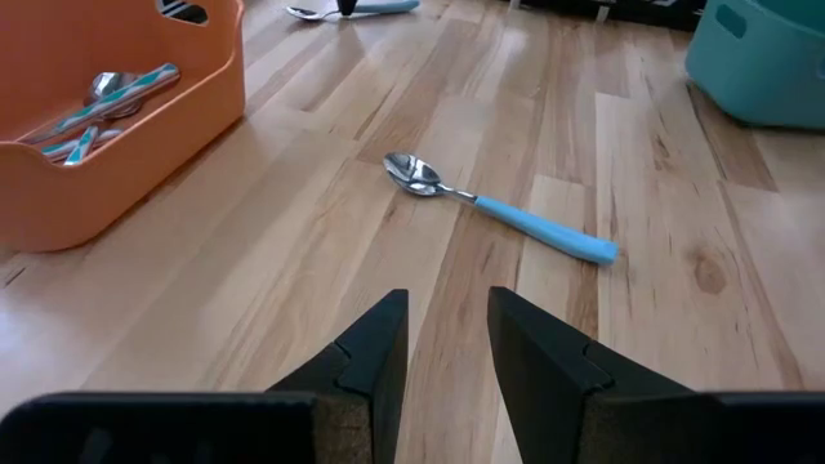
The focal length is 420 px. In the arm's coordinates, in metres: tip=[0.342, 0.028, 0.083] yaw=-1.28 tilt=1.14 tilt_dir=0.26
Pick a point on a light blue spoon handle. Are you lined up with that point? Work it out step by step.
Light blue spoon handle: at (585, 246)
Where the gripper would land, going straight down: (426, 437)
Offset right in the image ≈ 0.093 m
Offset up in the image ≈ 0.103 m
Image right, in the arm's axes = (cos(yaw), sin(yaw)) = (cos(-1.28), sin(-1.28)) = (0.287, -0.958)
Image up, in the arm's axes = (-sin(yaw), cos(yaw)) = (0.958, 0.287)
Move = offset right · image right + offset up · image up = 0.093 · (0.287, -0.958) + 0.103 · (0.958, 0.287) = (0.125, -0.060) m
Goal = tip + move = (0.342, 0.028) + (0.125, -0.060) = (0.467, -0.032) m
Distance to move = √(0.125² + (-0.060)²) = 0.139 m
Lined up (within 0.02 m)? 0.139 ≥ 0.02, so no
